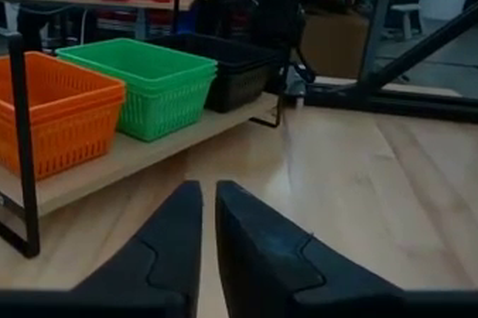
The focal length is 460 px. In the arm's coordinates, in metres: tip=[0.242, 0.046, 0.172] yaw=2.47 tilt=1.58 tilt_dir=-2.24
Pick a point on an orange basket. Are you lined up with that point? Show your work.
Orange basket: pixel (74, 106)
Going straight down, the gripper lands: below the image
Offset right in the image ≈ -0.090 m
Offset up in the image ≈ 0.262 m
Image right, in the arm's axes = (cos(yaw), sin(yaw)) = (cos(2.47), sin(2.47)) = (-0.783, 0.622)
Image up, in the arm's axes = (-sin(yaw), cos(yaw)) = (-0.622, -0.783)
Move = offset right · image right + offset up · image up = -0.090 · (-0.783, 0.622) + 0.262 · (-0.622, -0.783) = (-0.092, -0.261) m
Target = tip + move = (0.242, 0.046) + (-0.092, -0.261) = (0.150, -0.215) m
Distance to move = √((-0.092)² + (-0.261)²) = 0.277 m
Lined up (within 0.02 m)? 0.277 ≥ 0.02, so no
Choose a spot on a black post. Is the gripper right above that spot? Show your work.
Black post: pixel (17, 48)
Going straight down, the gripper lands: below the image
Offset right in the image ≈ -0.114 m
Offset up in the image ≈ 0.203 m
Image right, in the arm's axes = (cos(yaw), sin(yaw)) = (cos(2.47), sin(2.47)) = (-0.783, 0.622)
Image up, in the arm's axes = (-sin(yaw), cos(yaw)) = (-0.622, -0.783)
Move = offset right · image right + offset up · image up = -0.114 · (-0.783, 0.622) + 0.203 · (-0.622, -0.783) = (-0.037, -0.230) m
Target = tip + move = (0.242, 0.046) + (-0.037, -0.230) = (0.205, -0.184) m
Distance to move = √((-0.037)² + (-0.230)²) = 0.233 m
Lined up (within 0.02 m)? 0.233 ≥ 0.02, so no
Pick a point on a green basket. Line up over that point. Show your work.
Green basket: pixel (167, 113)
Going straight down, the gripper lands: below the image
Offset right in the image ≈ -0.013 m
Offset up in the image ≈ 0.356 m
Image right, in the arm's axes = (cos(yaw), sin(yaw)) = (cos(2.47), sin(2.47)) = (-0.783, 0.622)
Image up, in the arm's axes = (-sin(yaw), cos(yaw)) = (-0.622, -0.783)
Move = offset right · image right + offset up · image up = -0.013 · (-0.783, 0.622) + 0.356 · (-0.622, -0.783) = (-0.211, -0.287) m
Target = tip + move = (0.242, 0.046) + (-0.211, -0.287) = (0.031, -0.241) m
Distance to move = √((-0.211)² + (-0.287)²) = 0.356 m
Lined up already (within 0.02 m)? 0.356 ≥ 0.02, so no
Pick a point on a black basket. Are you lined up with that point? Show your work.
Black basket: pixel (234, 79)
Going straight down, the gripper lands: below the image
Offset right in the image ≈ 0.061 m
Offset up in the image ≈ 0.419 m
Image right, in the arm's axes = (cos(yaw), sin(yaw)) = (cos(2.47), sin(2.47)) = (-0.783, 0.622)
Image up, in the arm's axes = (-sin(yaw), cos(yaw)) = (-0.622, -0.783)
Move = offset right · image right + offset up · image up = 0.061 · (-0.783, 0.622) + 0.419 · (-0.622, -0.783) = (-0.308, -0.290) m
Target = tip + move = (0.242, 0.046) + (-0.308, -0.290) = (-0.066, -0.244) m
Distance to move = √((-0.308)² + (-0.290)²) = 0.423 m
Lined up (within 0.02 m)? 0.423 ≥ 0.02, so no
